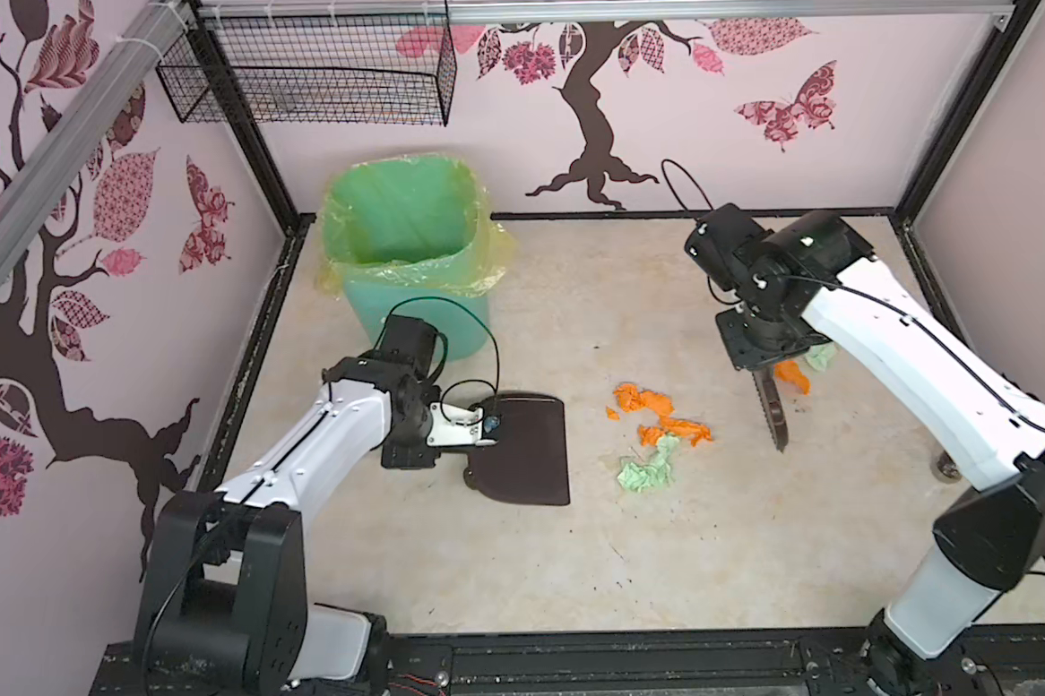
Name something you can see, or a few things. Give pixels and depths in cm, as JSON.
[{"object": "black wire mesh basket", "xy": [260, 53], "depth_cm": 95.2}]
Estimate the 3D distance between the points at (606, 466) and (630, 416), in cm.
8.6
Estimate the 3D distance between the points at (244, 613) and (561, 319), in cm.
70.5
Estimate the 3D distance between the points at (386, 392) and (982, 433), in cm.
48.9
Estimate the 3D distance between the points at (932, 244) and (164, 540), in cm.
125.7
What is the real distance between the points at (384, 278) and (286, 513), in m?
0.404
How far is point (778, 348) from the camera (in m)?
0.668
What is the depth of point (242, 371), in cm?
108.2
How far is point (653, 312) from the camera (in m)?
1.105
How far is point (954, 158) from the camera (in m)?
1.139
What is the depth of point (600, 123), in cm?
113.2
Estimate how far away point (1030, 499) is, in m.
0.419
